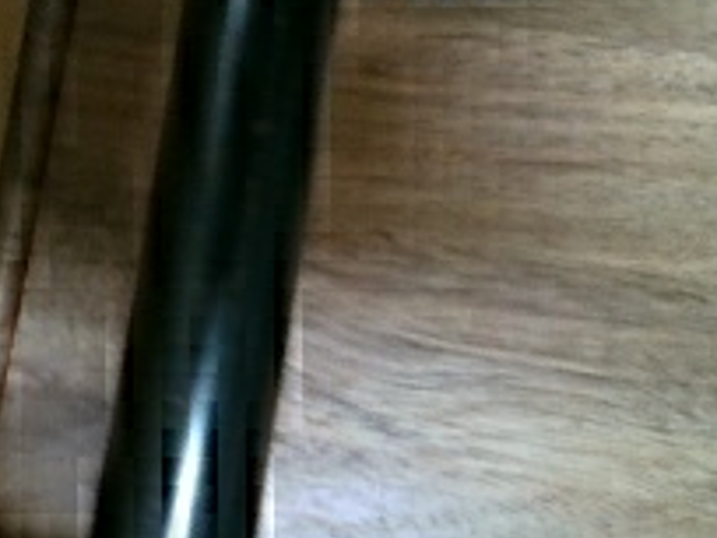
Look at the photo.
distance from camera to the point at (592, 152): 8.4 inches.
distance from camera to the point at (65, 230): 8.1 inches.
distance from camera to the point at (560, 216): 8.4 inches.
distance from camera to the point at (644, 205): 8.4 inches.
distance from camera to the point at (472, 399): 8.1 inches.
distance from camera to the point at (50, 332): 8.0 inches.
